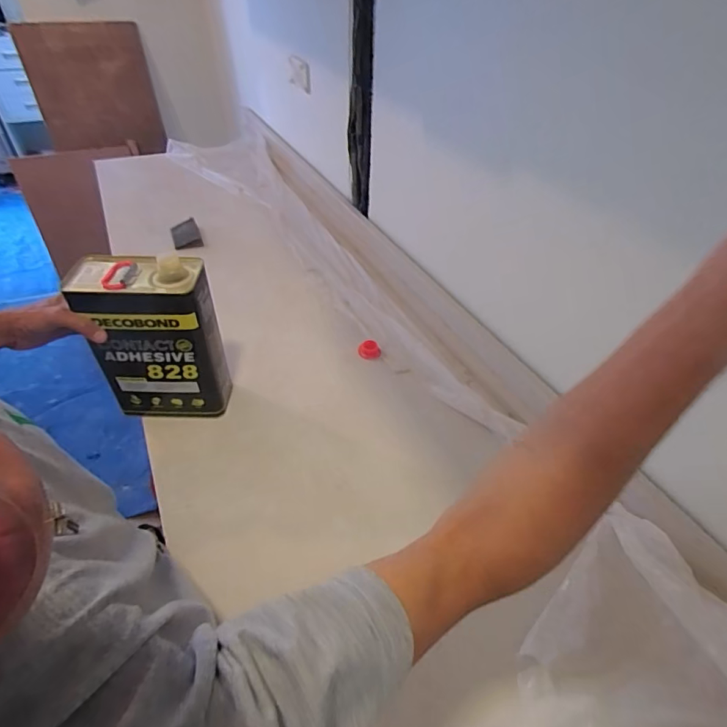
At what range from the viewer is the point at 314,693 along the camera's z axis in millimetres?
211

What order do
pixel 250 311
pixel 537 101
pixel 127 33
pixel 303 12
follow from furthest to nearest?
pixel 127 33 → pixel 303 12 → pixel 250 311 → pixel 537 101

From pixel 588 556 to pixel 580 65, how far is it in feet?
2.401

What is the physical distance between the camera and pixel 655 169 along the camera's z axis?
30.59 inches

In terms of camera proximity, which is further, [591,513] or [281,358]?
[281,358]

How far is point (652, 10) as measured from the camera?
0.627m

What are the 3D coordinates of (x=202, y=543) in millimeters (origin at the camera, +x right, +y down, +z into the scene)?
(-217, 243, 609)

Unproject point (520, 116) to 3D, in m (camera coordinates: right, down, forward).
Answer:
(0.279, -0.440, 0.808)

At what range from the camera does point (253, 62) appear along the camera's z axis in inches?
69.63

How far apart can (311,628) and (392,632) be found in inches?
1.75

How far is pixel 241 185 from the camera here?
138.7cm

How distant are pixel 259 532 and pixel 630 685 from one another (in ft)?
1.527

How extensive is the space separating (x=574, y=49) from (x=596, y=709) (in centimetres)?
86.9

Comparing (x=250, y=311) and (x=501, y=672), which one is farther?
(x=250, y=311)

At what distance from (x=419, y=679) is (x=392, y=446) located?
0.315 m

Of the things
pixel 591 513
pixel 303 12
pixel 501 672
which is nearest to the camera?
pixel 591 513

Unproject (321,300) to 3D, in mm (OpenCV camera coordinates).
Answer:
(-91, -136, 984)

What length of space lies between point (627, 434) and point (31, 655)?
0.291 meters

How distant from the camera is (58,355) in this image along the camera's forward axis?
2.235m

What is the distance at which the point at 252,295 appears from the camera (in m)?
0.990

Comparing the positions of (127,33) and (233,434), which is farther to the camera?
(127,33)

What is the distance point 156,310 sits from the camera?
60.1 cm

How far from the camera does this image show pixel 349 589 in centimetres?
25.0
